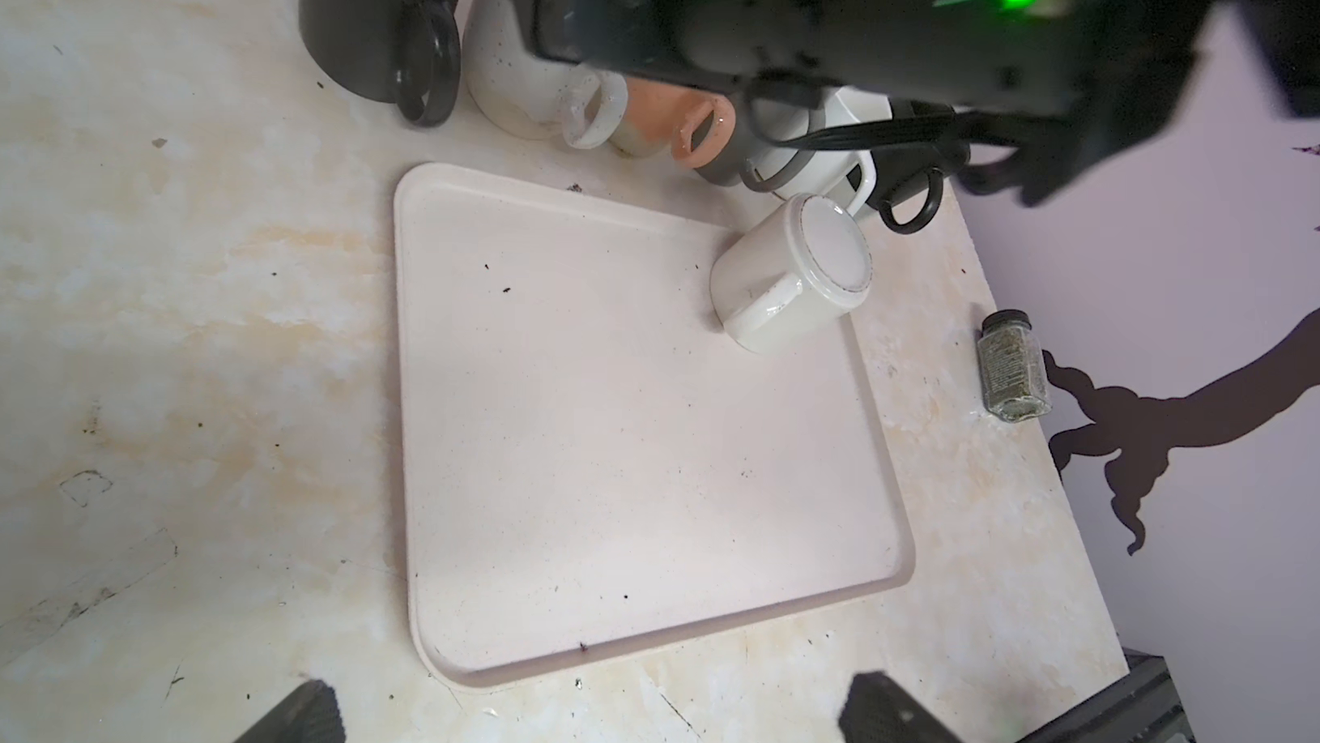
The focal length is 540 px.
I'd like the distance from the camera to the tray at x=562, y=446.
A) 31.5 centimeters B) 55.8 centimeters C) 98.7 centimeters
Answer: A
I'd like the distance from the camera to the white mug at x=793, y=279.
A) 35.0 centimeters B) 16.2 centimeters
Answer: A
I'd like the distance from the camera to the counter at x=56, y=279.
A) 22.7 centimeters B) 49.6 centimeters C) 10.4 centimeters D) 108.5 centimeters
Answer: A
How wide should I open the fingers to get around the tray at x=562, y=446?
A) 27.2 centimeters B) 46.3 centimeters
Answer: A
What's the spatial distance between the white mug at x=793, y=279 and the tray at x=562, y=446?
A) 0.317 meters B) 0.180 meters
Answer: B
